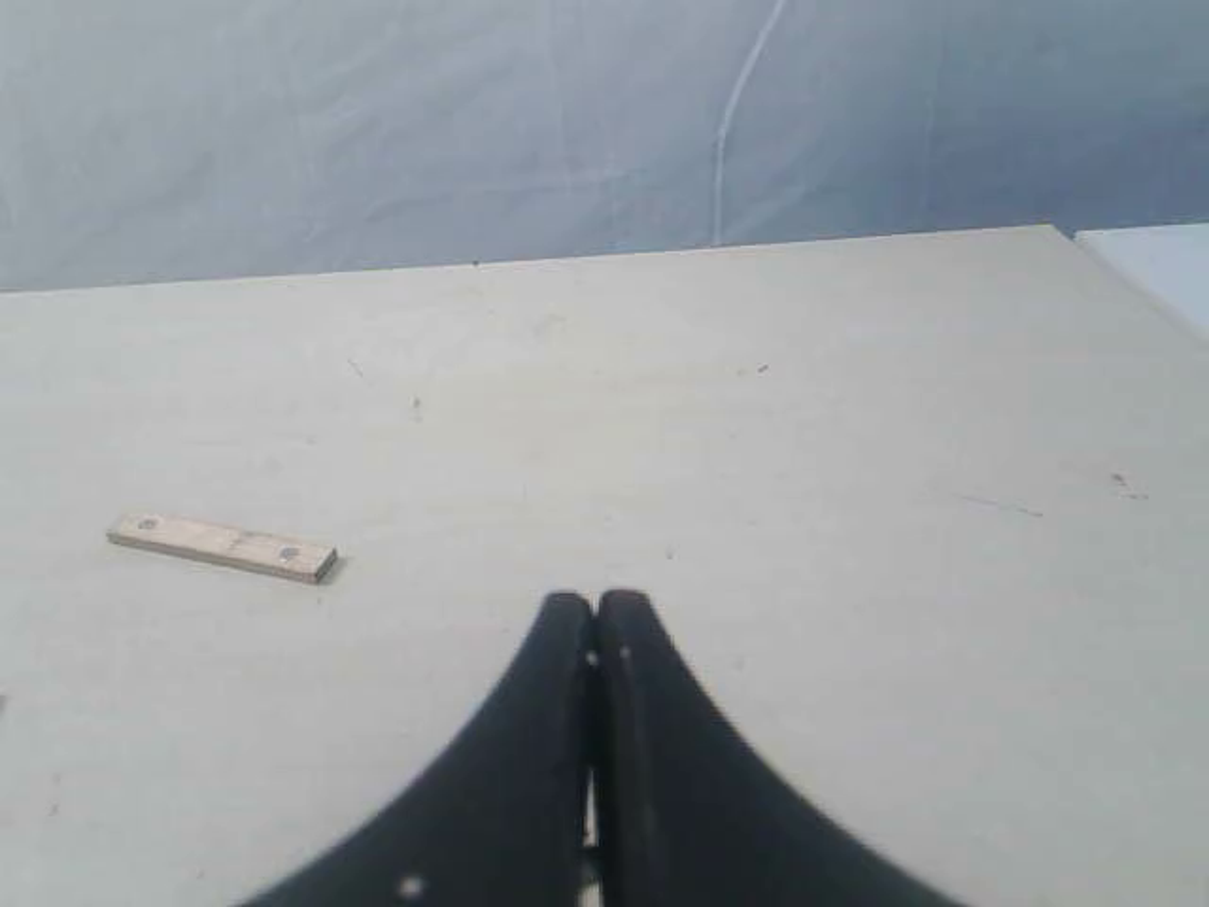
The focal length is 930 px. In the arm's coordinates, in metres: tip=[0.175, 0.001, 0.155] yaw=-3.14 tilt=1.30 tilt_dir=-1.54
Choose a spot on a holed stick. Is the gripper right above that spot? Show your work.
Holed stick: pixel (223, 548)
Where the gripper would land: below the picture
Gap right in the picture ~ -0.183 m
Gap up in the picture ~ 0.231 m
Picture right, in the arm's axes = (cos(yaw), sin(yaw)) = (cos(-3.14), sin(-3.14)) = (-1.000, -0.002)
Picture up, in the arm's axes = (-sin(yaw), cos(yaw)) = (0.002, -1.000)
Move = gap right * picture right + gap up * picture up = -0.183 * (-1.000, -0.002) + 0.231 * (0.002, -1.000) = (0.183, -0.231) m
New position = tip + move = (0.175, 0.001) + (0.183, -0.231) = (0.358, -0.230) m
Distance to move = sqrt(0.183**2 + (-0.231)**2) = 0.295 m
Lined up (within 0.02 m)? 0.295 >= 0.02, so no
